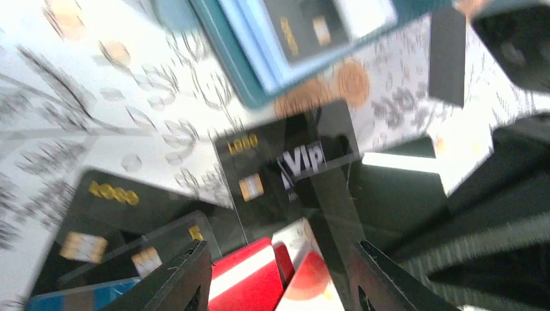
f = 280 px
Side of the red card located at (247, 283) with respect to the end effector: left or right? left
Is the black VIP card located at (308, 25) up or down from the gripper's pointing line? up
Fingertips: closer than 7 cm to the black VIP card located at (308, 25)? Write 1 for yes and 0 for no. 0
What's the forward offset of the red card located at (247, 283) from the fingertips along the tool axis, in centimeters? 1.9 cm
